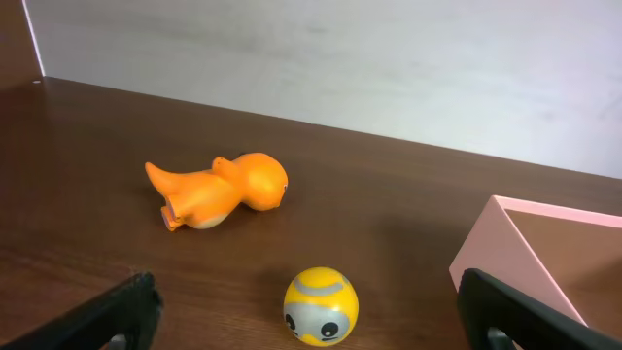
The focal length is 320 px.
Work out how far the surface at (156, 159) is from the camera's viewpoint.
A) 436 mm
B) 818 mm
A
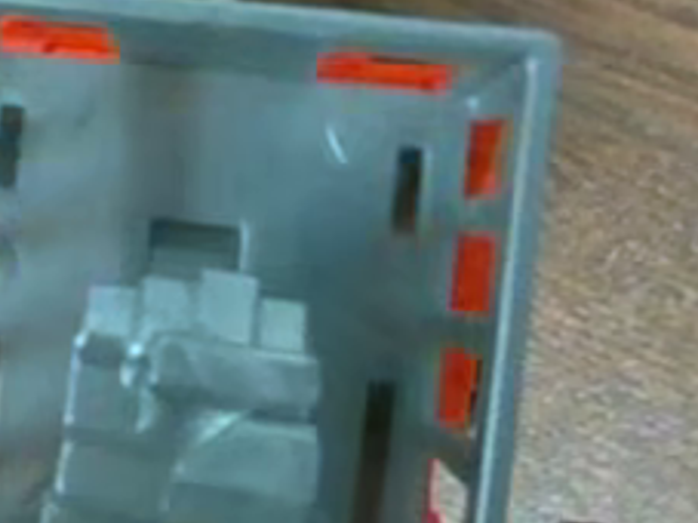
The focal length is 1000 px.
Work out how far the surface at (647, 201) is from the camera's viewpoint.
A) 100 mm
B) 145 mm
B
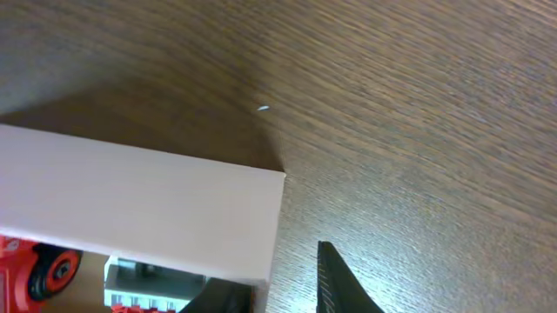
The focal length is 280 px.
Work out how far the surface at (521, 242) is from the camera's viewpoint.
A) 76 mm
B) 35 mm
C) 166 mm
C
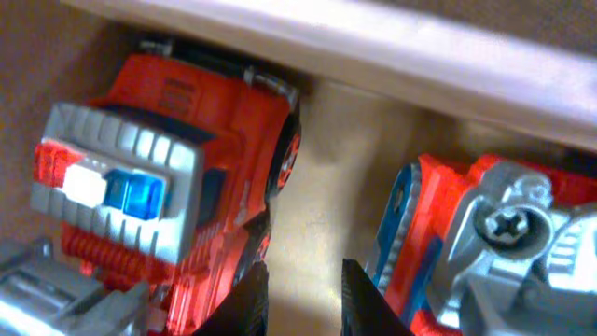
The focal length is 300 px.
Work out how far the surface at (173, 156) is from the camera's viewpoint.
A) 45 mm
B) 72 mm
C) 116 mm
B
